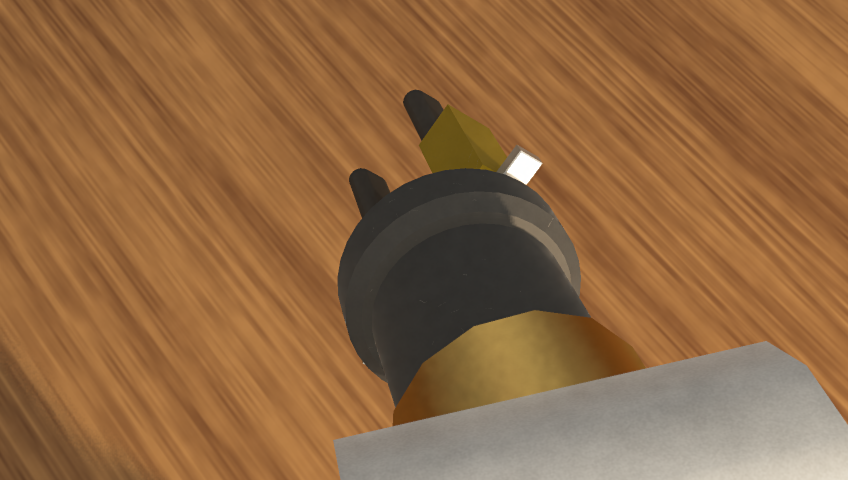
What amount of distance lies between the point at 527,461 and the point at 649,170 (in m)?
0.57

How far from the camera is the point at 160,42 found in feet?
2.88

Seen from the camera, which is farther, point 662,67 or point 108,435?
point 662,67

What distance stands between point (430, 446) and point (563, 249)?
0.15 metres

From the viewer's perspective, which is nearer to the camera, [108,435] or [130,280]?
[108,435]

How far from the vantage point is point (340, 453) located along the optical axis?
0.29m

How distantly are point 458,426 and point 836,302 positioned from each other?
54.1 cm

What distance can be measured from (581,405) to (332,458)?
0.46 meters

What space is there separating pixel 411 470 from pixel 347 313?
145mm

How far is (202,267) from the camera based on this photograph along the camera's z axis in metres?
0.79

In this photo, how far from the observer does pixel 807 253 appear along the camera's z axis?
31.07 inches

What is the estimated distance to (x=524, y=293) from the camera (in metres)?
0.36

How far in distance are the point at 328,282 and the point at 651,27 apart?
0.30m

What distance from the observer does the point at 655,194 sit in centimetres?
81.2

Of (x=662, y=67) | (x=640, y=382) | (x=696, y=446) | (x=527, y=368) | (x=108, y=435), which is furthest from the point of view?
(x=662, y=67)

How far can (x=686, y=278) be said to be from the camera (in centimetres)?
78.2

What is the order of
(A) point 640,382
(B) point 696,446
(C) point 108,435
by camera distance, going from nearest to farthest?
(B) point 696,446, (A) point 640,382, (C) point 108,435

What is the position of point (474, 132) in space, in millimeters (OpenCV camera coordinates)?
(19, -41, 468)

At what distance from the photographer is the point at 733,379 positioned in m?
0.29

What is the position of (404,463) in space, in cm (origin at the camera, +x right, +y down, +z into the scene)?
(-0.4, 5.1, 27.9)

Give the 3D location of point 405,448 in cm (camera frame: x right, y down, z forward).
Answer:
(-0.4, 4.9, 28.6)

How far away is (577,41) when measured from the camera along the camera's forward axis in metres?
0.87
